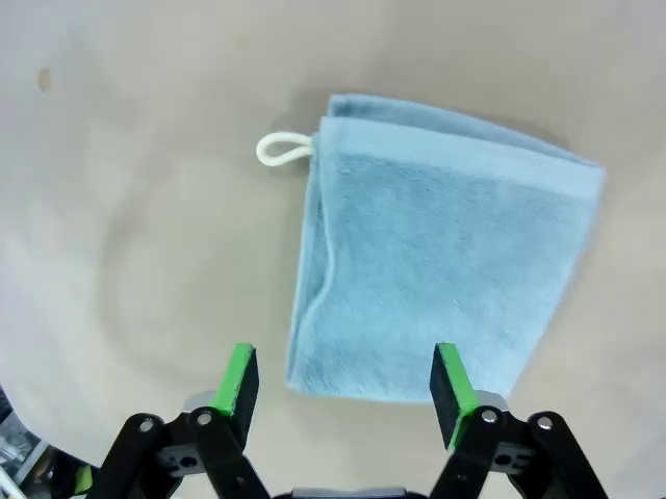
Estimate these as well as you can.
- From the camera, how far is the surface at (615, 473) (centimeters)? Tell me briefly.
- The range from the camera to the surface at (615, 473) is 31.2 cm.
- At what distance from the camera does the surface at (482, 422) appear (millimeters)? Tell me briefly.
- The surface at (482, 422) sits 91 mm from the camera.
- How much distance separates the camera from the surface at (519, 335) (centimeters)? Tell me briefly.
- In camera coordinates, the surface at (519, 335) has a depth of 23.0 cm.
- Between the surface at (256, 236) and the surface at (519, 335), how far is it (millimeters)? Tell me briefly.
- The real-world distance between the surface at (519, 335) and the surface at (256, 236) is approximately 188 mm.
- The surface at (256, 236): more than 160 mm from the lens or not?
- Yes
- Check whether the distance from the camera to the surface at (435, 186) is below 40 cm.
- Yes
